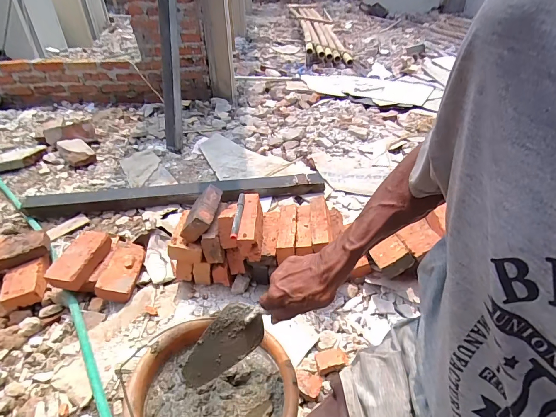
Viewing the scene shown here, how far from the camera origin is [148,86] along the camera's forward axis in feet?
6.672

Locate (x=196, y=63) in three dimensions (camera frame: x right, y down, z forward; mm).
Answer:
(-481, -862, 1978)

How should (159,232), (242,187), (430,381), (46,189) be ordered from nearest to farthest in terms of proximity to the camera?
(430,381), (159,232), (242,187), (46,189)

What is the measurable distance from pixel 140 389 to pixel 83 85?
208.1cm

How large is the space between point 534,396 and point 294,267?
11.95 inches

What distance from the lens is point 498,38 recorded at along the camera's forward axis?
0.173 m

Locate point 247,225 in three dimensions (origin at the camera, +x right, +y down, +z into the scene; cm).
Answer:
(-7.0, 3.9, 76.2)

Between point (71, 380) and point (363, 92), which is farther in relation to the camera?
point (363, 92)

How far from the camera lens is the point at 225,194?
1.146 meters

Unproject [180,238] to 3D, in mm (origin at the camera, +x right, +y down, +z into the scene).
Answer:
(-229, 71, 788)

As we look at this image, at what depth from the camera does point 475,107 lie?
0.192m

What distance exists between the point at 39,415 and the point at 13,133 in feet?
5.268

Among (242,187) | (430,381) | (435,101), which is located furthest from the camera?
(435,101)

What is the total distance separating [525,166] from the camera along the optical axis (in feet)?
0.554

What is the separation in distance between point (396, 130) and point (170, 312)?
54.10 inches

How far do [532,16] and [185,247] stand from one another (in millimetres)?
737

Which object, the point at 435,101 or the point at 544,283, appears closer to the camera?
the point at 544,283

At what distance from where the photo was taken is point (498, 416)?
0.238 meters

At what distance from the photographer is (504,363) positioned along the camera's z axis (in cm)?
19.6

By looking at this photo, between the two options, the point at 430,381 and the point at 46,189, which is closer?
the point at 430,381

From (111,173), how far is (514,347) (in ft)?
4.830

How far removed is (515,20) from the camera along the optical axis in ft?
0.537

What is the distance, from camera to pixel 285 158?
1.434 m
